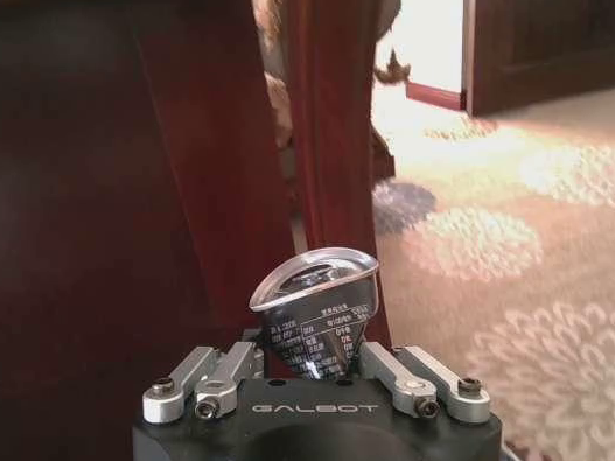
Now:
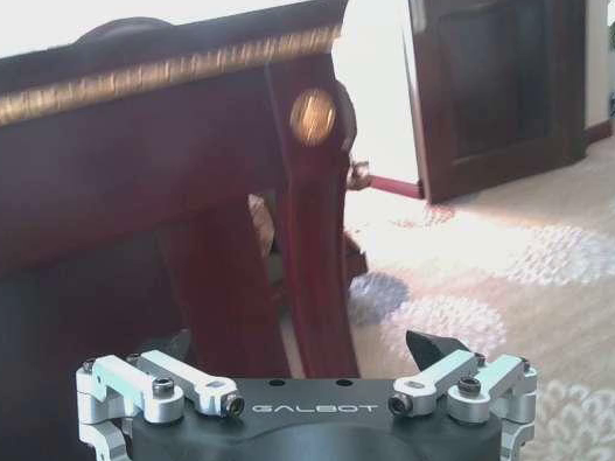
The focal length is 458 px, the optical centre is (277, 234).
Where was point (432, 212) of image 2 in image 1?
[472, 126]
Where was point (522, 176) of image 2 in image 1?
[581, 92]
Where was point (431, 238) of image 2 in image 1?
[468, 151]
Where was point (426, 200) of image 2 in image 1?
[467, 112]
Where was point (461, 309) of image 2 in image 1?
[495, 225]
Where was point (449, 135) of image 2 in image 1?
[505, 37]
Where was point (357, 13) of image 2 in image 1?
out of view
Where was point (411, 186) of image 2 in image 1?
[452, 95]
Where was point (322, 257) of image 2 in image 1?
[344, 89]
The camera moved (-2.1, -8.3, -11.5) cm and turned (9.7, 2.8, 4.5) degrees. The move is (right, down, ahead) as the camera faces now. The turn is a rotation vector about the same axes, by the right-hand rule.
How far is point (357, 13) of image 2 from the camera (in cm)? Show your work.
Match in image 1: out of view, so can't triangulate
Estimated depth: about 211.9 cm
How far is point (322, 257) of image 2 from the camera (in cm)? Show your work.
Match in image 1: (344, 89)
Lens distortion: small
Corrected for the turn = (344, 89) rotated by (-9.7, -2.8, -4.5) degrees = (311, 168)
Parallax in y = 168 - 257 = -89 px
Pixels from centre = 168 - 234 = -66 px
Depth = (focal length * move down - pixels from centre * move ahead) / parallax = (458 * (-8.3) - (-66) * (-11.5)) / (-89) = (-3801.4 - 759) / (-89) = -4560.4 / (-89) = 51.2 cm
